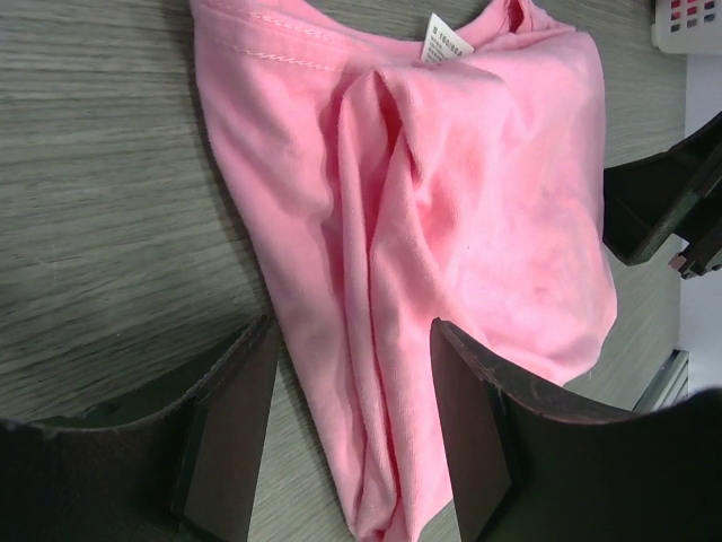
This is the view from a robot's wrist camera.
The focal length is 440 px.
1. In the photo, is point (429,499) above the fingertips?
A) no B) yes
A) no
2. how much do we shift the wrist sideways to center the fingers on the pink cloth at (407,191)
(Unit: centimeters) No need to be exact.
2 centimetres to the right
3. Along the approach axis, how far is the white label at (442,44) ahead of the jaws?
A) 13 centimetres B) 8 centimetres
A) 13 centimetres
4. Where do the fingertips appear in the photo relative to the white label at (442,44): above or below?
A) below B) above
A) below
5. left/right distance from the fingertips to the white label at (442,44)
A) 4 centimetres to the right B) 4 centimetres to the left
A) 4 centimetres to the right
